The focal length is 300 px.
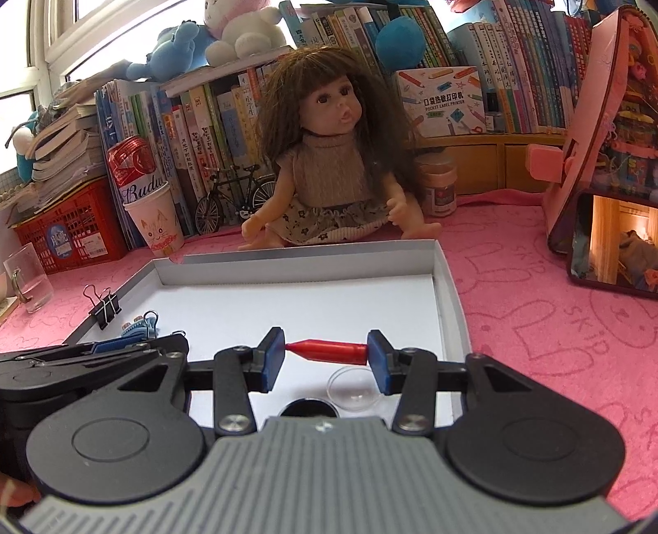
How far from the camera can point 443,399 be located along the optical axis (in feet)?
0.44

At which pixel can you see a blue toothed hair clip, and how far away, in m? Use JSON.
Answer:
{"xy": [138, 327], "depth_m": 0.231}

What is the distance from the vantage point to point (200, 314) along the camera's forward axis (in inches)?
10.14

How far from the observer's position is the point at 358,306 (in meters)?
0.23

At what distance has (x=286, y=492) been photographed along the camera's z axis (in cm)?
3.8

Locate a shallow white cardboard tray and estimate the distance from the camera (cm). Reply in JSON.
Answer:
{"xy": [296, 269], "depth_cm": 26.8}

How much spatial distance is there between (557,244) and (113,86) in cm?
62.8

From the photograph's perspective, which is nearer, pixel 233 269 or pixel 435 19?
pixel 233 269

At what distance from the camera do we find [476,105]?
341mm

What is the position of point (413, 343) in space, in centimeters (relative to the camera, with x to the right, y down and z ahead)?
(5.8, 5.3, 18.8)

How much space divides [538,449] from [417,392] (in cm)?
3.5

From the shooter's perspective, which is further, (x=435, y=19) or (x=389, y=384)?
(x=435, y=19)

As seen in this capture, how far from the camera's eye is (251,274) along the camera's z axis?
11.20 inches

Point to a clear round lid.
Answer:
(355, 389)

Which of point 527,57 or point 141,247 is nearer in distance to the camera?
point 527,57

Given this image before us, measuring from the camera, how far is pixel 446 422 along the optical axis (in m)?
0.12

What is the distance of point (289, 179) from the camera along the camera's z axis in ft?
1.15

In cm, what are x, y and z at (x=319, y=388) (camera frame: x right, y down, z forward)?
(-0.3, 7.5, 17.0)

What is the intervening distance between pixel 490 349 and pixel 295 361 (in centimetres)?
12.7

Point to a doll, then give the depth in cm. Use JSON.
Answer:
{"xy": [329, 164], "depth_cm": 32.4}

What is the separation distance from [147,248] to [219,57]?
1.109 ft
